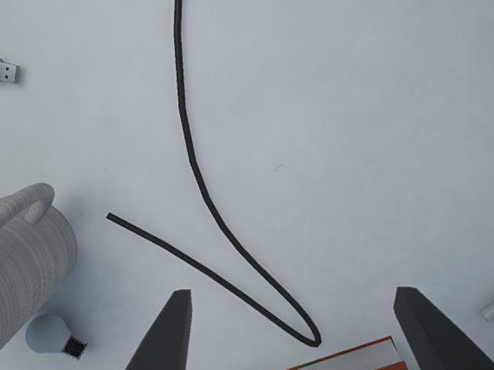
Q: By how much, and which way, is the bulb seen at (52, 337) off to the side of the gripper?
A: Measured left/right from the fingertips, the bulb seen at (52, 337) sits 5.7 in left.
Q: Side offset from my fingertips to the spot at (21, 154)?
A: Relative to the jaws, the side-to-side position of the spot at (21, 154) is 6.5 in left.
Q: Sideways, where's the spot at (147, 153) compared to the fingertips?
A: Taken left-right from the claw, the spot at (147, 153) is located 3.0 in left.
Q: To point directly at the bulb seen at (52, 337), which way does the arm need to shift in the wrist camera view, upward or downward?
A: To line up on the bulb seen at (52, 337), the camera view shows the gripper should go down.
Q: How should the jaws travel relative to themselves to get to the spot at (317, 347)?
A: Relative to the gripper's fingertips, the spot at (317, 347) is positioned 1.8 in right, 6.7 in down and 5.3 in forward.
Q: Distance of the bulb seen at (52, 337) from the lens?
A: From the viewpoint of this photo, the bulb seen at (52, 337) is 11.5 in away.
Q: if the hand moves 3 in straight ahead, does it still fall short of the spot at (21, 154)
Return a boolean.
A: true
